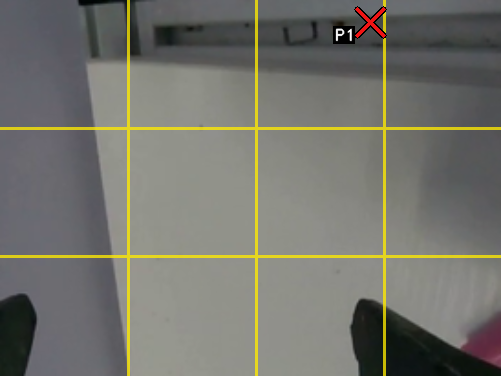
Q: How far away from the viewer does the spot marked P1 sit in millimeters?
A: 172
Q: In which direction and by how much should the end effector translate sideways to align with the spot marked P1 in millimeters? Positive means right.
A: 54
